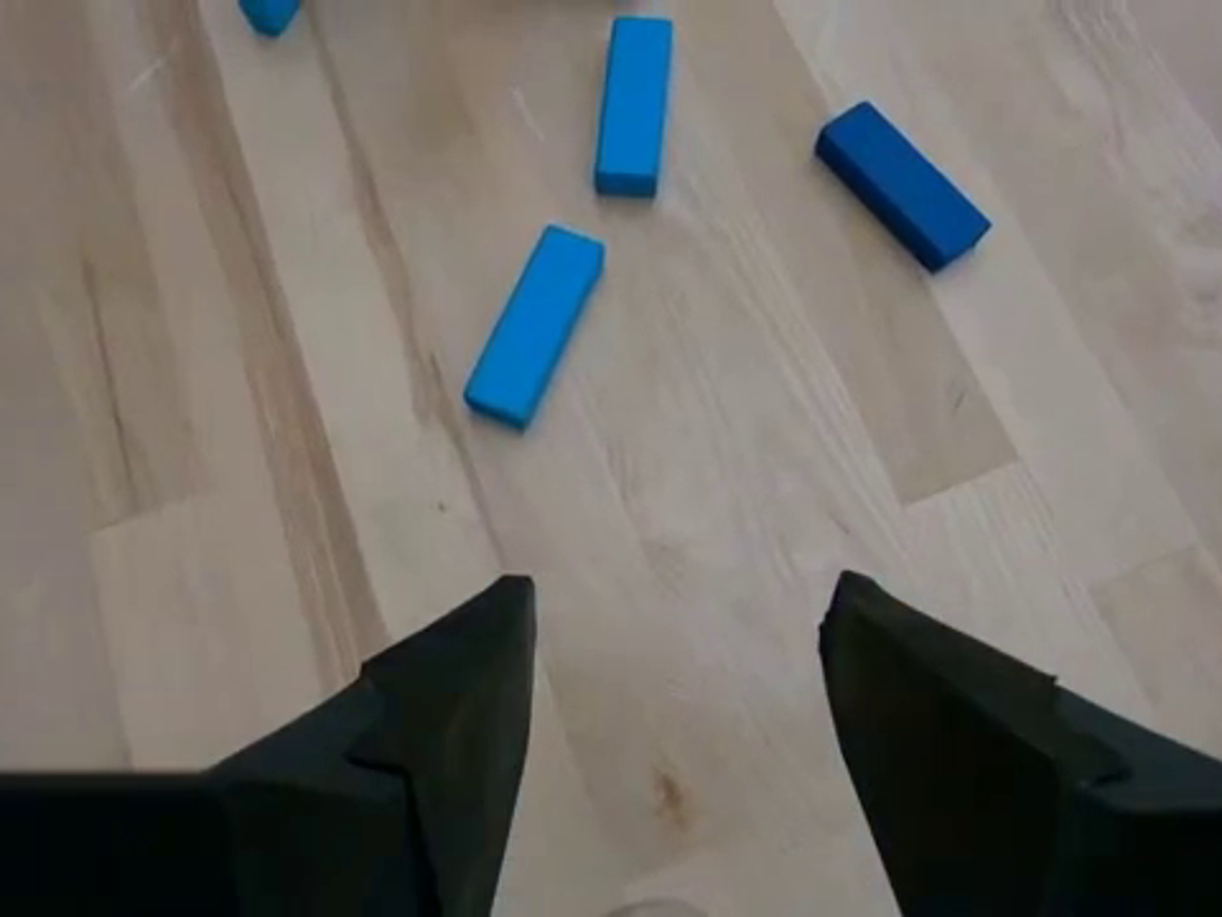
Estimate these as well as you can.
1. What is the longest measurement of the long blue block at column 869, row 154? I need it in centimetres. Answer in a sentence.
The length of the long blue block at column 869, row 154 is about 7.2 centimeters.
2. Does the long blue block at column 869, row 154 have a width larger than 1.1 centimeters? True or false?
True.
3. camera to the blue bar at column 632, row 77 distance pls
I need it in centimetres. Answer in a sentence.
In this image, the depth of the blue bar at column 632, row 77 is roughly 33.0 centimeters.
